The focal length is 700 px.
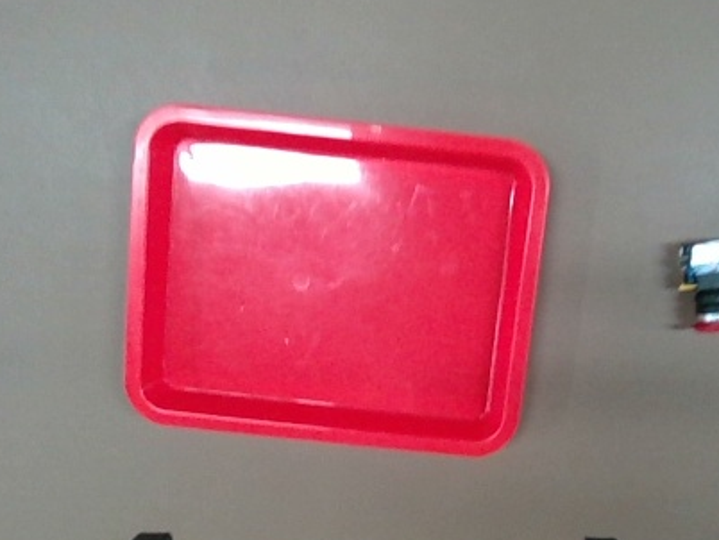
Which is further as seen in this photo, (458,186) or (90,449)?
(90,449)

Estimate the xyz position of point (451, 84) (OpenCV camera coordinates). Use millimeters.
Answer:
(77, -152, 578)

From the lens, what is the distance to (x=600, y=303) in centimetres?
58.6

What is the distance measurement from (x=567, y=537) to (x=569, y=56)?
42.3 cm

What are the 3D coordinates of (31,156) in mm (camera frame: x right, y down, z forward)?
(-273, -94, 613)

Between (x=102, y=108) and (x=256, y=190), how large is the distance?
5.62 inches

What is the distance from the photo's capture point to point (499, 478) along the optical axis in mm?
607

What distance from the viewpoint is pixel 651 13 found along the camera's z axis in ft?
1.835

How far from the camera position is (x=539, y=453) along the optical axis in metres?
0.602

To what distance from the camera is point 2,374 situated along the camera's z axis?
0.634 meters

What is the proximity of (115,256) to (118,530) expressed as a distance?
25.1 cm

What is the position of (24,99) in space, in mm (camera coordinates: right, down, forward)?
(-275, -140, 609)

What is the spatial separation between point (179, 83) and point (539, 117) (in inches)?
11.75

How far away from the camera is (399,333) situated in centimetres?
60.1

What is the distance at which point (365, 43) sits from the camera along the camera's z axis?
0.581 metres

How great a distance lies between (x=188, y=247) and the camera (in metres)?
0.608

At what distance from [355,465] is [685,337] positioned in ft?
1.034

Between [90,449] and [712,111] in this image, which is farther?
[90,449]

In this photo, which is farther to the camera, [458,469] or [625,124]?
[458,469]

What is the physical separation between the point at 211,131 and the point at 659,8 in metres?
0.378

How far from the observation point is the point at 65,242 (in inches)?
24.32
